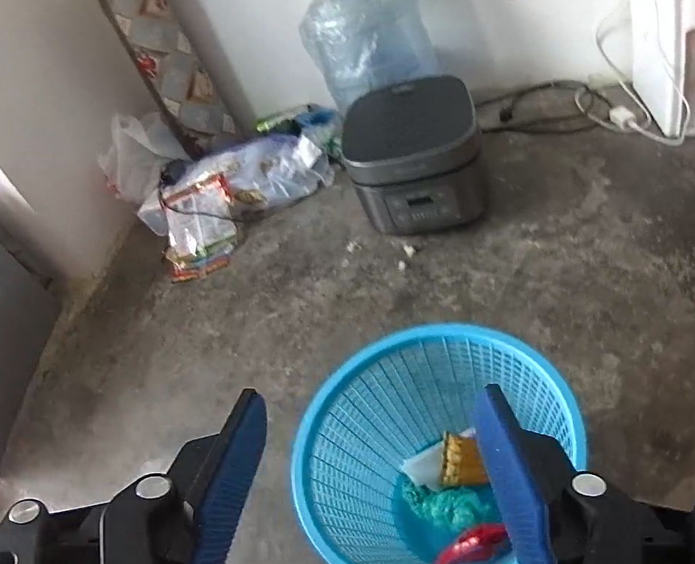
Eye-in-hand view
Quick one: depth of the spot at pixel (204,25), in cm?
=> 109 cm from the camera.
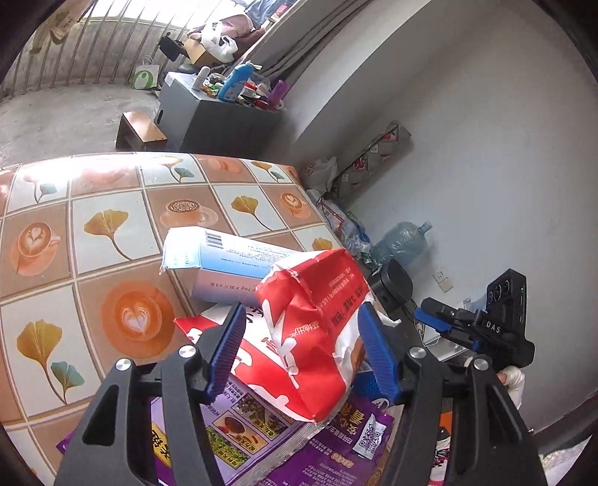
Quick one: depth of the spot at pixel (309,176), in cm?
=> 142 cm from the camera.
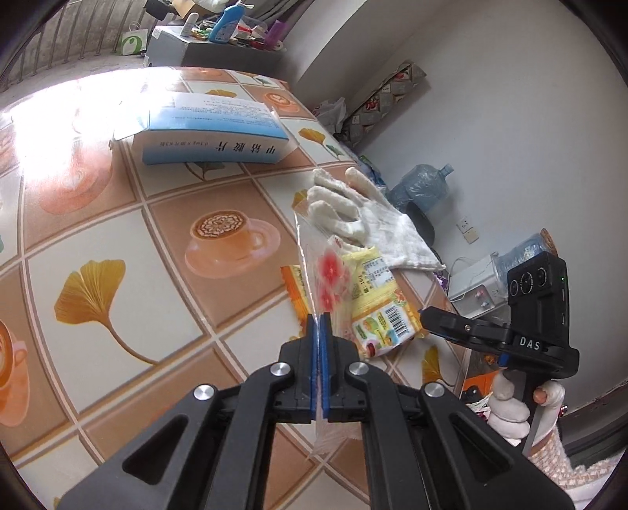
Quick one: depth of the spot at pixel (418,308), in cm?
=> 24 cm from the camera.
